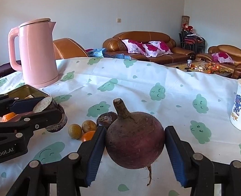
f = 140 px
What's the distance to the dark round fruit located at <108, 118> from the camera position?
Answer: 23.8 centimeters.
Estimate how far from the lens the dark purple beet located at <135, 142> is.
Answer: 9.2 centimeters.
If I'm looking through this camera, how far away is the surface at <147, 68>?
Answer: 41.1 centimeters.
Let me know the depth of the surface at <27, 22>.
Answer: 32.1 centimeters.
